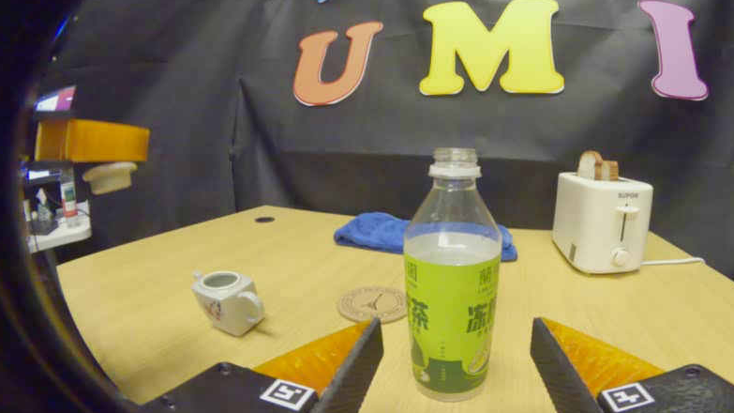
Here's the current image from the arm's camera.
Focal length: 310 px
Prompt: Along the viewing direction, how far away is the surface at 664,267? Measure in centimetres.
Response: 30.7 centimetres.

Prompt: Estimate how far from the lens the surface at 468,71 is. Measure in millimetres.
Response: 631 millimetres.

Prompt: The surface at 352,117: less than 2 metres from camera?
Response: Yes.

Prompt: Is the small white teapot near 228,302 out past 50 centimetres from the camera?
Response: No.

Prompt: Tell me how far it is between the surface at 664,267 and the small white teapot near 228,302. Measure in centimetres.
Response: 63.1 centimetres.

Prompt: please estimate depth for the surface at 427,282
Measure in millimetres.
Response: 163 millimetres.

